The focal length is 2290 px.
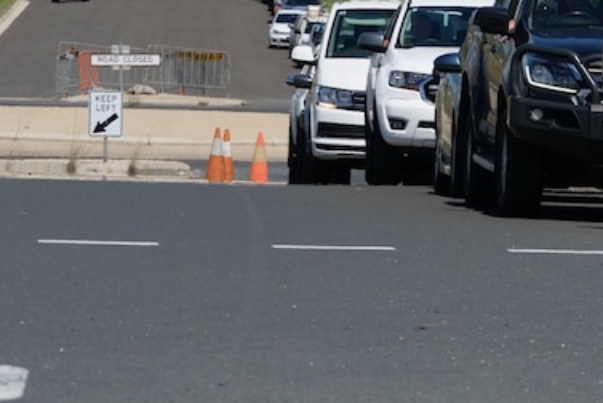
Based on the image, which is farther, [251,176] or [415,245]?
[251,176]

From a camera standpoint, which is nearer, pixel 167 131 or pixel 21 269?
pixel 21 269

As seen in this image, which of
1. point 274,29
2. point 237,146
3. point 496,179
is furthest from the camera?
point 274,29

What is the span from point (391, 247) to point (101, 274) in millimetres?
2652

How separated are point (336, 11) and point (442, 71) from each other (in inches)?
228

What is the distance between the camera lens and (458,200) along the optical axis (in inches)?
831

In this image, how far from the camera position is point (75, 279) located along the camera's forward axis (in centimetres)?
1293

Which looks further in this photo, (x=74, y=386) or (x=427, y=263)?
(x=427, y=263)

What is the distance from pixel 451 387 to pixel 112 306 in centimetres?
278

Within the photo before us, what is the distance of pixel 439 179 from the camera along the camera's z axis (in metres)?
22.2

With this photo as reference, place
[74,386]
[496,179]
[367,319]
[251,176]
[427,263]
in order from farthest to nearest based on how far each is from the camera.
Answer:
[251,176] → [496,179] → [427,263] → [367,319] → [74,386]

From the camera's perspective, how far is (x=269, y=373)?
381 inches

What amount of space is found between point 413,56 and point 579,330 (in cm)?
1286

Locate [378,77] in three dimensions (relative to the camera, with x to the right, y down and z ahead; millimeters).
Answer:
(806, -1301, 23976)

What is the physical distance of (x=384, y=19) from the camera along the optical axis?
27598 millimetres

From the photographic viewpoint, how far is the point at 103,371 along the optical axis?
965 centimetres

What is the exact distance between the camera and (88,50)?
57.3 metres

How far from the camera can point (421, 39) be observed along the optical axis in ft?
80.8

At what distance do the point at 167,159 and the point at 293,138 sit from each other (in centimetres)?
709

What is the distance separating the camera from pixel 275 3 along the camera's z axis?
76934 mm

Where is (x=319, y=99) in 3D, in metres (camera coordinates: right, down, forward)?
(0.20, -1.16, 26.21)

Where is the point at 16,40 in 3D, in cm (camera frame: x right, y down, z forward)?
(-828, -467, 6645)

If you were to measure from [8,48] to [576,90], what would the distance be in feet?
155
